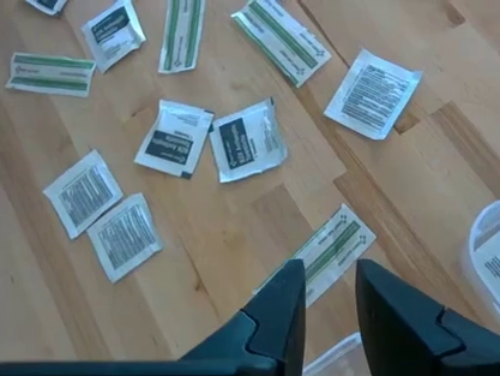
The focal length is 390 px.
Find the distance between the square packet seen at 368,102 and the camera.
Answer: It's about 27.9 cm away.
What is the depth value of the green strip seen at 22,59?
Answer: Looks like 35.8 cm.
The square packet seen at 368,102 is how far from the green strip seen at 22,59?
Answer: Close to 32.3 cm.
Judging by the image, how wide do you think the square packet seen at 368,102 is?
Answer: Best guess: 4.8 cm.
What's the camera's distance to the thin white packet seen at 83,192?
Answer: 31.7 cm.
